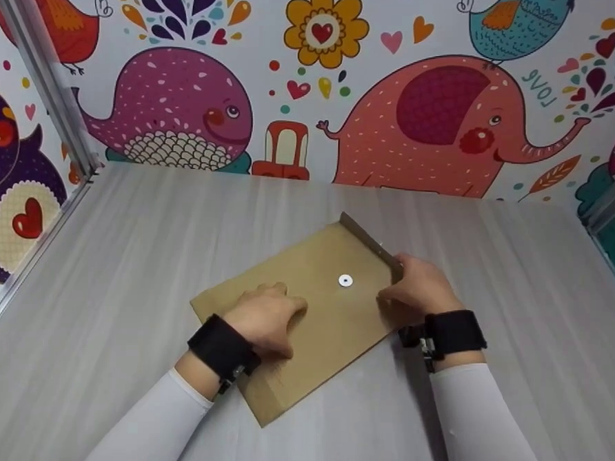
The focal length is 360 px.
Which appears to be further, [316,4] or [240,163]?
[240,163]

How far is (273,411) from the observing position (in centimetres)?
50.7

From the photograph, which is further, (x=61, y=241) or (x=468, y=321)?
(x=61, y=241)

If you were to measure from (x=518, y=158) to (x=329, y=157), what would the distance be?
15.53 inches

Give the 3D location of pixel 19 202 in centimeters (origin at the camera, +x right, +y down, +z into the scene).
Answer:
(-56.0, -5.5, 65.7)

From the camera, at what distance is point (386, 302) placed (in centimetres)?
64.4

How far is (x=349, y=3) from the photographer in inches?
23.05

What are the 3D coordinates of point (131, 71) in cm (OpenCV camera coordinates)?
(-34.7, -31.2, 67.8)

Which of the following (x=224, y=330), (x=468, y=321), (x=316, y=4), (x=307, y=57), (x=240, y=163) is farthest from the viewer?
(x=240, y=163)

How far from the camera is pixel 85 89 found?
0.71 metres

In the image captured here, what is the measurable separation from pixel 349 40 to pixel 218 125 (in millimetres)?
315

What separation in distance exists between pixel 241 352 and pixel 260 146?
0.48m

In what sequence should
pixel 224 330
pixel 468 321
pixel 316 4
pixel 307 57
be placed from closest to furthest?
pixel 224 330 < pixel 468 321 < pixel 316 4 < pixel 307 57

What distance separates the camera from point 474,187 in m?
0.86

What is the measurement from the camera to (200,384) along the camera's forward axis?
1.399 feet

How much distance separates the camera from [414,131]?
2.469 feet

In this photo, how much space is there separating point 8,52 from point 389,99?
69.8cm

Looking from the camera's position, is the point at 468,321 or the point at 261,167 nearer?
the point at 468,321

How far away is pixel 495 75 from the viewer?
26.04 inches

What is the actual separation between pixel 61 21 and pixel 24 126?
20.8cm

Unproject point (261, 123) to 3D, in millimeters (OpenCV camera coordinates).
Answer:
(-99, -226, 752)

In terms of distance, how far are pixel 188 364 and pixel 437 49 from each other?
63.6 cm

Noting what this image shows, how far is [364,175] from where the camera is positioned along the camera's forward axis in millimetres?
837
